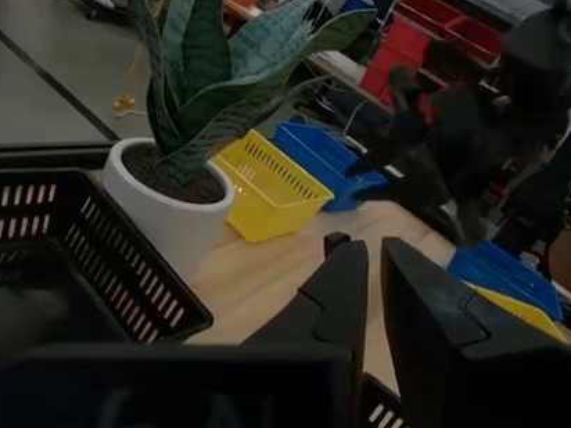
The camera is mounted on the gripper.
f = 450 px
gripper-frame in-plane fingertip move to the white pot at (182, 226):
Left: 4.5 inches, down: 2.9 inches
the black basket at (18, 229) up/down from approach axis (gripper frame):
Down: 2.7 inches
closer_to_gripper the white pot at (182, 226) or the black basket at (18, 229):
The white pot
